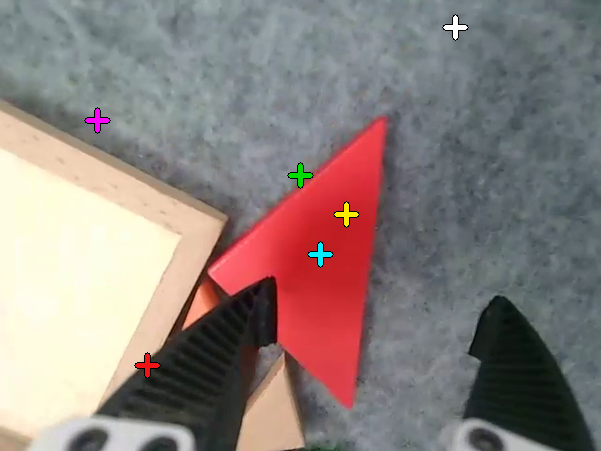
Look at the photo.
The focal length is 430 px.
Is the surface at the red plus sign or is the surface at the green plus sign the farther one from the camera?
surface at the green plus sign
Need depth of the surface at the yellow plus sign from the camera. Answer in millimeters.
125
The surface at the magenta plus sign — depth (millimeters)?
125
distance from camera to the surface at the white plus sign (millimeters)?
119
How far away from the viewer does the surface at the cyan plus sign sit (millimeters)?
129
